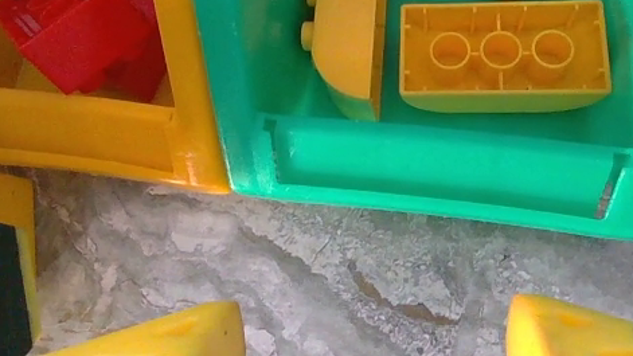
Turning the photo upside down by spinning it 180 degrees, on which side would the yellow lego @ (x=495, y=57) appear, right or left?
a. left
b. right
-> a.
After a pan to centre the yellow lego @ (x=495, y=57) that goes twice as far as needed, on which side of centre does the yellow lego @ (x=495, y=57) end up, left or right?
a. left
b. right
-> a.
